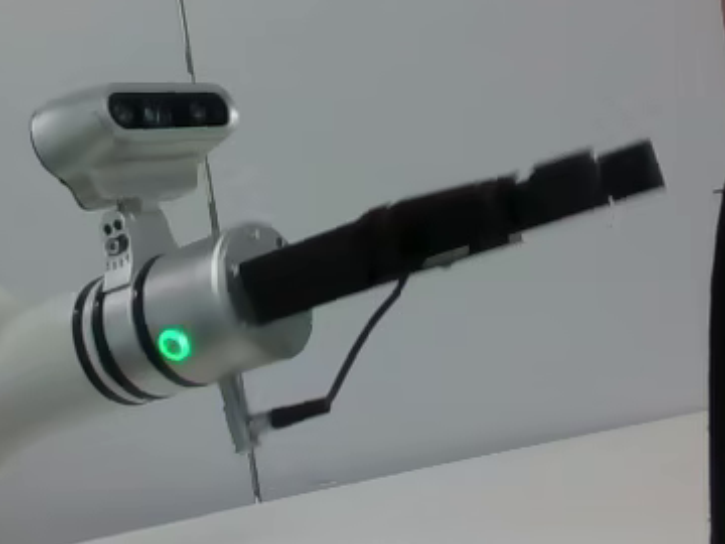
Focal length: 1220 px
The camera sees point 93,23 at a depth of 83.7cm.
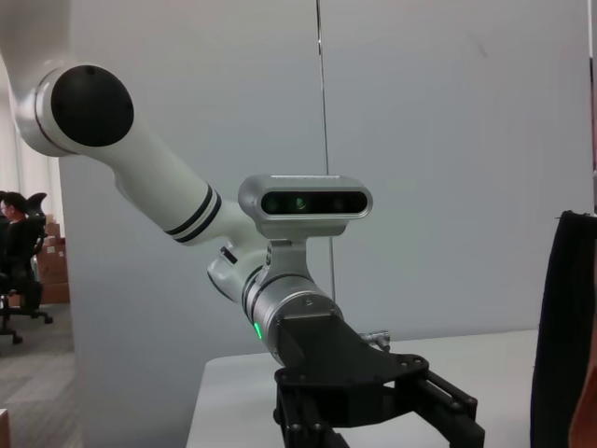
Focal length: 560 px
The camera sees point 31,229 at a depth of 264.7cm.
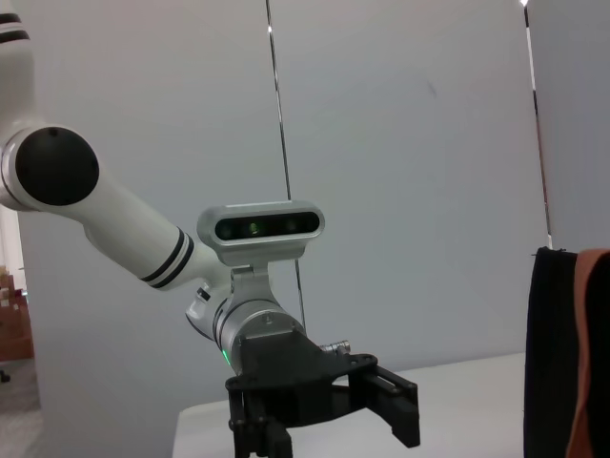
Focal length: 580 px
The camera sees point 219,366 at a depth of 87.4cm.
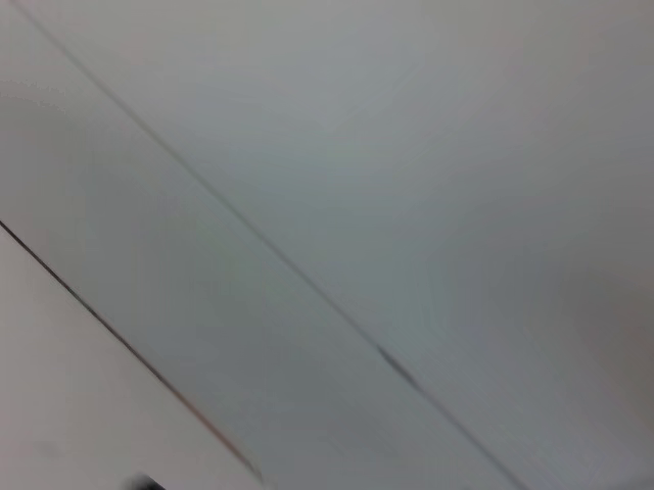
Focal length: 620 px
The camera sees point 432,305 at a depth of 61.5cm.
